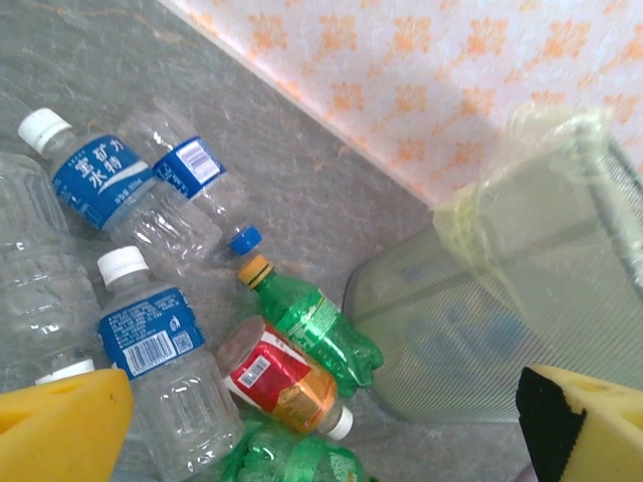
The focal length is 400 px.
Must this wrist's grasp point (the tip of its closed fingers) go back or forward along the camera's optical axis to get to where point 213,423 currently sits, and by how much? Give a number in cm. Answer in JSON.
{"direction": "forward", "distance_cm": 17.0}

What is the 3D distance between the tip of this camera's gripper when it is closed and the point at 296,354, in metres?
0.238

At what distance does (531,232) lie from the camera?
10.97 inches

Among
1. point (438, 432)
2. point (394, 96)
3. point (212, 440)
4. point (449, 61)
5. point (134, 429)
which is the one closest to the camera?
point (212, 440)

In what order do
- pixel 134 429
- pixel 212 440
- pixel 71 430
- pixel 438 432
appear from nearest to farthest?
pixel 71 430 < pixel 212 440 < pixel 134 429 < pixel 438 432

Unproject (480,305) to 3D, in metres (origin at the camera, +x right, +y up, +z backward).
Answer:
(0.136, -0.053, -0.325)

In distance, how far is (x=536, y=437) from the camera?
0.086m

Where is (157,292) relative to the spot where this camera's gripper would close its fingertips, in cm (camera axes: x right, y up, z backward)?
(-11.1, 0.0, -17.9)

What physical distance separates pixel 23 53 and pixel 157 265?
0.752 ft

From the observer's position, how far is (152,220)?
29.4 centimetres

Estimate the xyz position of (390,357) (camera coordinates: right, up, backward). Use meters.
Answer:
(0.074, -0.117, -0.398)

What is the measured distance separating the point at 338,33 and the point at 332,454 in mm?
490

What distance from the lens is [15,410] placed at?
0.237 feet

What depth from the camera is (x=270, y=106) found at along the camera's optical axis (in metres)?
0.526

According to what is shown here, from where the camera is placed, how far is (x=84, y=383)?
0.269 feet

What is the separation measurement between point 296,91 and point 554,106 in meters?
0.379

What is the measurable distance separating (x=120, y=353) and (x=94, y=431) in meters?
0.195

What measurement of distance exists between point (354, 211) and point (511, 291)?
0.941ft

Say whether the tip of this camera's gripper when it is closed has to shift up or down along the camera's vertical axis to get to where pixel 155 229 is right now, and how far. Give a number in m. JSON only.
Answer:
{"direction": "up", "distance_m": 0.044}

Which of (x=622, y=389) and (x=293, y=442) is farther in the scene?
(x=293, y=442)

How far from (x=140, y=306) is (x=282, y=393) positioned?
0.128 meters

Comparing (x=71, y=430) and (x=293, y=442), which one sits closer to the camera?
(x=71, y=430)

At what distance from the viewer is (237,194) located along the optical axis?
36.6 cm

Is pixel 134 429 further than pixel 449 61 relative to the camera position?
No

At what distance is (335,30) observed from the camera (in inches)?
20.33

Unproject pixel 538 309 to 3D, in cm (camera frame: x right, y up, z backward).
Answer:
(15.6, -4.8, -27.6)

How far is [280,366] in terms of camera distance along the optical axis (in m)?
0.309
